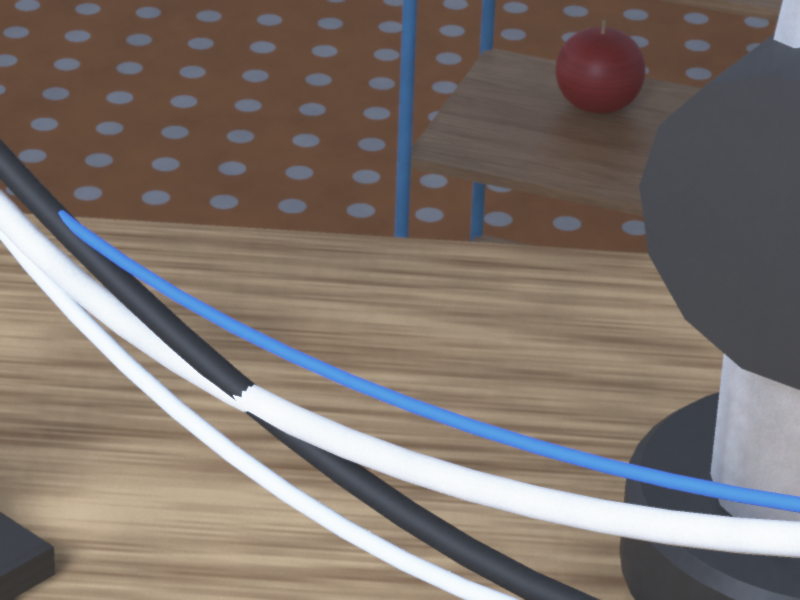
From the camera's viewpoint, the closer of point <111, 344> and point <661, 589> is point <111, 344>.
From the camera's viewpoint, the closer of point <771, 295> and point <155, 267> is point <771, 295>.
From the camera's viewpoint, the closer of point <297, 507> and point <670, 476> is point <670, 476>.
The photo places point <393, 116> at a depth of 252.3 cm.
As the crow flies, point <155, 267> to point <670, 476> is 46.2 cm.
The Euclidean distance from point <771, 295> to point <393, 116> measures 174.7 cm.
